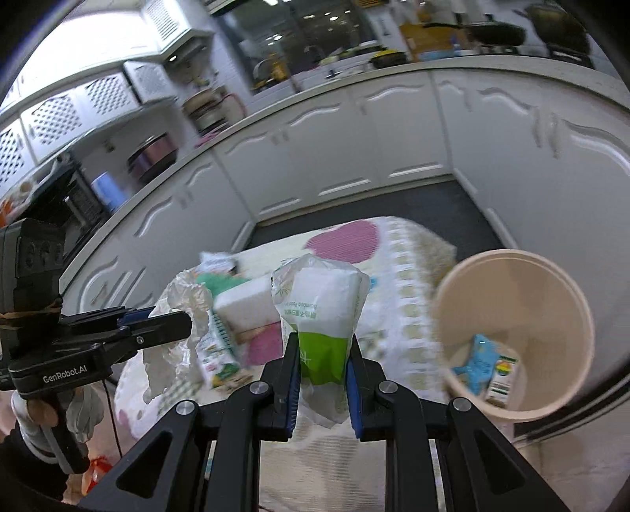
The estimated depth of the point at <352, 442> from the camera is 6.6 inches.
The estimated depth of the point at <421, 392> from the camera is 6.9 inches.
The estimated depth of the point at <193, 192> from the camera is 44.2 inches.
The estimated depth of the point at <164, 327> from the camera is 5.0 inches.
